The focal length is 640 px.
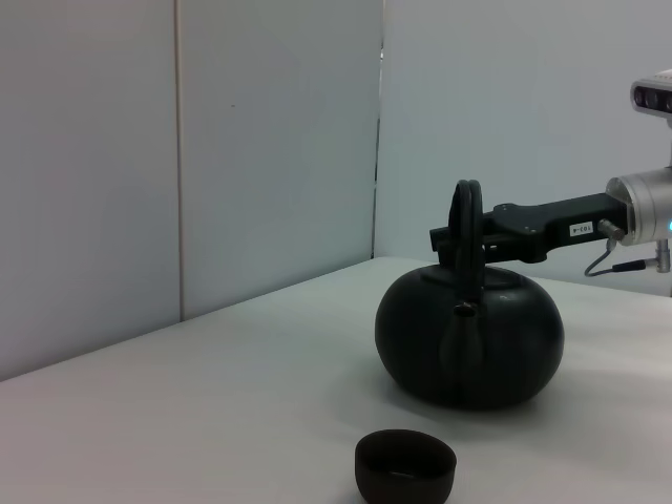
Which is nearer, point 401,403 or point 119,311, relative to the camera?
point 401,403

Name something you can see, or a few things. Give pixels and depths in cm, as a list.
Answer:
- teapot (470, 337): 38.9 cm
- teacup (405, 468): 34.7 cm
- handle (466, 216): 42.3 cm

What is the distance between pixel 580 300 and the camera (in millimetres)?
731

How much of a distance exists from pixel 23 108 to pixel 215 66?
20.6cm

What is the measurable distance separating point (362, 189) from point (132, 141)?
0.415m

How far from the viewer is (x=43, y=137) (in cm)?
47.9

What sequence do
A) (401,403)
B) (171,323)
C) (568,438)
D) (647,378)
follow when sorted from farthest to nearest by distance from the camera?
(171,323), (647,378), (401,403), (568,438)

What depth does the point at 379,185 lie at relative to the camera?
0.938 metres

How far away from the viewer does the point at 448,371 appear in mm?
412

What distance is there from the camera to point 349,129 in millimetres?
847

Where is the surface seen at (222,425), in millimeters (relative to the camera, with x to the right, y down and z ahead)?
(-69, 111, 414)

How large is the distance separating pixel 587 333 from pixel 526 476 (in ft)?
0.963

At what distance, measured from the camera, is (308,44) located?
74.4 cm

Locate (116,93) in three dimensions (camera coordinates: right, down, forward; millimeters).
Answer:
(-174, -131, 526)

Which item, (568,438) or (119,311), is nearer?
(568,438)

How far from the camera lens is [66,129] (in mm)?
494

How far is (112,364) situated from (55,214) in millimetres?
126

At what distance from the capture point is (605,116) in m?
0.776
